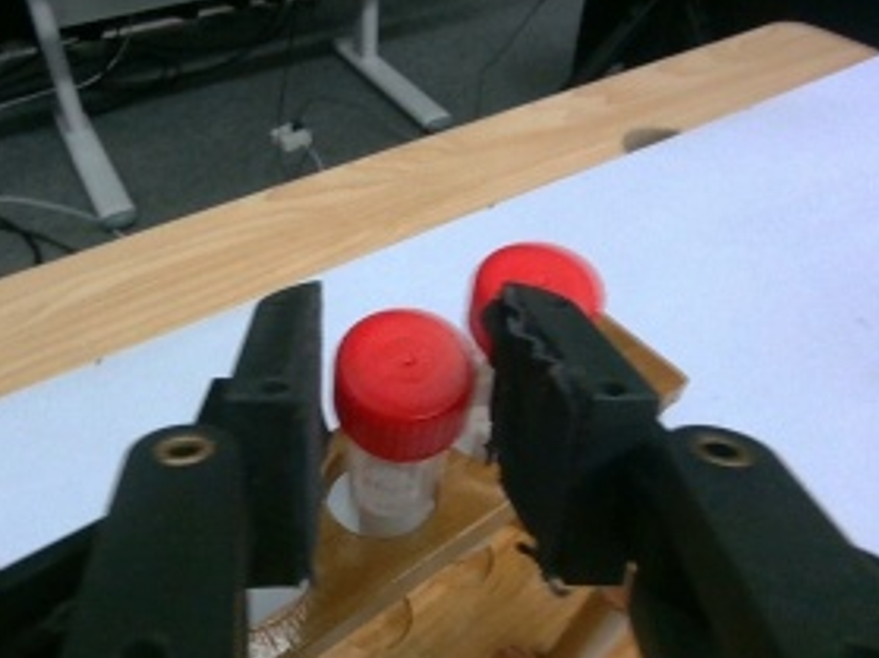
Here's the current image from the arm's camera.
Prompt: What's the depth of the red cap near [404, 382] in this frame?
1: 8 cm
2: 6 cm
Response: 1

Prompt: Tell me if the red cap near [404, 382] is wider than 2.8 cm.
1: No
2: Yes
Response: 1

